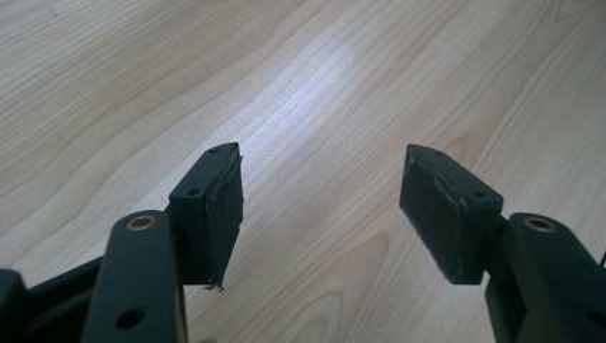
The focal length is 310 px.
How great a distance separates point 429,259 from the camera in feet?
0.513

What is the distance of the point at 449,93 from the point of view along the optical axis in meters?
0.191

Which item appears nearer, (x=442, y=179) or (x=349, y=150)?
(x=442, y=179)

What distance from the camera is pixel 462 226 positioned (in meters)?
0.078

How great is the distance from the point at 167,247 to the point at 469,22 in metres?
0.239

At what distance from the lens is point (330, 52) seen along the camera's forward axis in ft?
0.615

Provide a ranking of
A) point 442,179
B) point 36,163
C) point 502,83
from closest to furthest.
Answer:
point 442,179
point 36,163
point 502,83

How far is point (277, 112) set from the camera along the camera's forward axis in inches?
6.67

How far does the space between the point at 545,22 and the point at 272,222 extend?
9.66 inches

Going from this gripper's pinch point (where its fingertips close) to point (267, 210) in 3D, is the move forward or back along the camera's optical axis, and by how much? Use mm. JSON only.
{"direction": "forward", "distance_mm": 44}

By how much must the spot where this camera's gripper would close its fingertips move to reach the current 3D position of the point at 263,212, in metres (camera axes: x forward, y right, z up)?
(0.044, -0.024, -0.024)

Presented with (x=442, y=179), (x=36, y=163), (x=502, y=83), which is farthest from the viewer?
(x=502, y=83)

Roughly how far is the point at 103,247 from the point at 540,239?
157mm

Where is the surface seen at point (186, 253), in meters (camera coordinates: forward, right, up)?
(0.077, -0.029, -0.021)

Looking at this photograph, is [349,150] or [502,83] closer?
[349,150]

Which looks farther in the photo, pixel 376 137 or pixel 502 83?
pixel 502 83

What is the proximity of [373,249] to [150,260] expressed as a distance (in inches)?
4.54

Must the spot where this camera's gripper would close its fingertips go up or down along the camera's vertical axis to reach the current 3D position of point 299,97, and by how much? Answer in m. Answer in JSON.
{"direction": "up", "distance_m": 0.037}

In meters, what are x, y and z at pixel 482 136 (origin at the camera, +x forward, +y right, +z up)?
(0.185, 0.107, 0.021)

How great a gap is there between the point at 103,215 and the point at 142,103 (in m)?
0.059

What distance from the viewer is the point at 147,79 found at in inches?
6.45

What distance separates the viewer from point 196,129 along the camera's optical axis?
15.9 cm

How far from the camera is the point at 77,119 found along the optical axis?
5.97 inches

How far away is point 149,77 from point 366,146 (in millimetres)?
122

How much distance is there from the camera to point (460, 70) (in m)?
0.198

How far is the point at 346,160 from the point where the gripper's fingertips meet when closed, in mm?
62

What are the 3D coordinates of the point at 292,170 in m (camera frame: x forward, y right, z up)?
(0.160, -0.006, 0.001)
